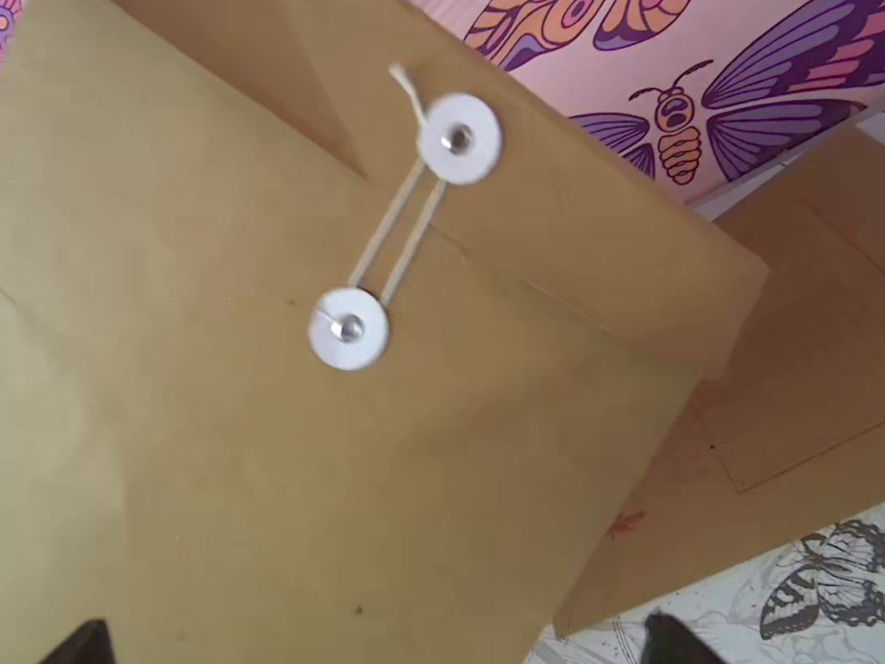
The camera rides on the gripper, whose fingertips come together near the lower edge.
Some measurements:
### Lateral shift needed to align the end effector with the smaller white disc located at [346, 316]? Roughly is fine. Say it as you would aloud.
one centimetre to the left

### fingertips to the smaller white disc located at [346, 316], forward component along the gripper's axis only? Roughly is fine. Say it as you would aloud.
nine centimetres

